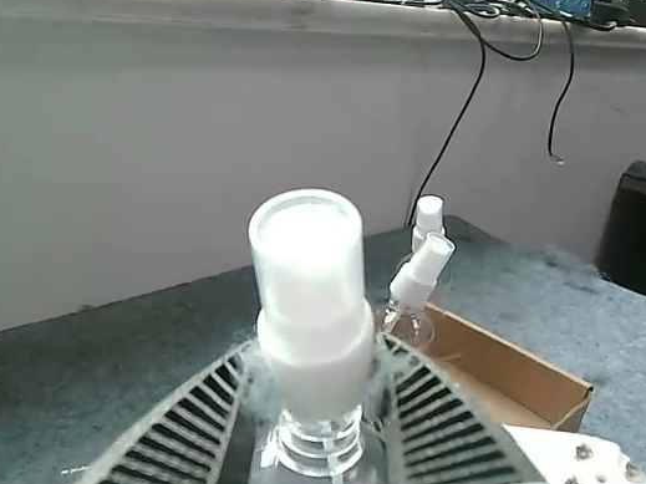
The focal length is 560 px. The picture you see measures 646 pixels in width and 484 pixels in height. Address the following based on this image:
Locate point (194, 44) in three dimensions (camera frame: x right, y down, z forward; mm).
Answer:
(-124, -191, 549)

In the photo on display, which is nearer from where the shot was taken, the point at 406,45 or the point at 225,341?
the point at 225,341

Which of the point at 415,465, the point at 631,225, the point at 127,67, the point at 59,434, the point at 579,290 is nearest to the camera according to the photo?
the point at 415,465

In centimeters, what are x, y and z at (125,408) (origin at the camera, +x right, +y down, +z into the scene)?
(-15.0, 12.7, 42.2)

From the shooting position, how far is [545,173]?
1054 mm

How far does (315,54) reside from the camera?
641 mm

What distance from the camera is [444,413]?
0.101 m

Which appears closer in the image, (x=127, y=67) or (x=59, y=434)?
(x=59, y=434)

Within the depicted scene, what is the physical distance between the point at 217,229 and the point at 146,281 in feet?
0.327

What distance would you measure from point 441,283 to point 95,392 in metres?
0.429

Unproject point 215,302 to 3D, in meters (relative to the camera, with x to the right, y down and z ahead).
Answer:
(-0.115, 0.066, 0.600)

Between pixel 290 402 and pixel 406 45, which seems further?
pixel 406 45

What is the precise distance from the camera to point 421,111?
2.591ft

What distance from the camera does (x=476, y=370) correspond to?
19.38 inches

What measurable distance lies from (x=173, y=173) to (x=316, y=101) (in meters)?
0.195

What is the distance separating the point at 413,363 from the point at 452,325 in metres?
0.397

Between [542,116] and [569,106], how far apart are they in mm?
80

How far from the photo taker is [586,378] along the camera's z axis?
0.521 m

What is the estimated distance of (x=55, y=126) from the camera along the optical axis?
19.75 inches

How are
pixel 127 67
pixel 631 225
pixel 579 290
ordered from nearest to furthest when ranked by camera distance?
pixel 127 67 → pixel 579 290 → pixel 631 225

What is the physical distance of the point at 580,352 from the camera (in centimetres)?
56.6

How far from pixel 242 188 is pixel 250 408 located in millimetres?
558

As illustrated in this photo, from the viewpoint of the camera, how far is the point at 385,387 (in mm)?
113
